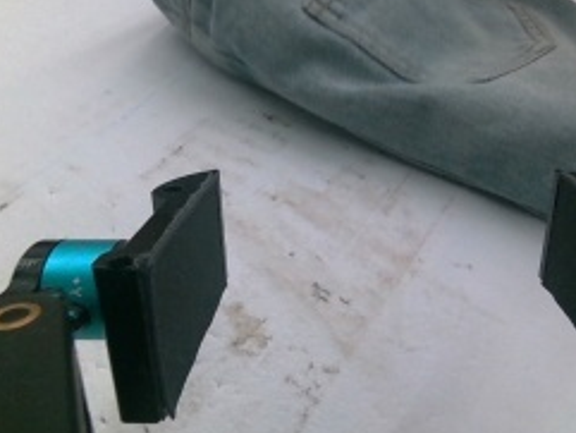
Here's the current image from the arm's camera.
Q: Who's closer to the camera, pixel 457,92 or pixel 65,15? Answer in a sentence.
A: Looking at pixel 457,92 and pixel 65,15, the camera sits closer to pixel 457,92.
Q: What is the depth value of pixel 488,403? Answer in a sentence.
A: Looking through the camera, pixel 488,403 is about 0.169 m away.
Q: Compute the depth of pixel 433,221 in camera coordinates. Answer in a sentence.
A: Looking through the camera, pixel 433,221 is about 0.220 m away.
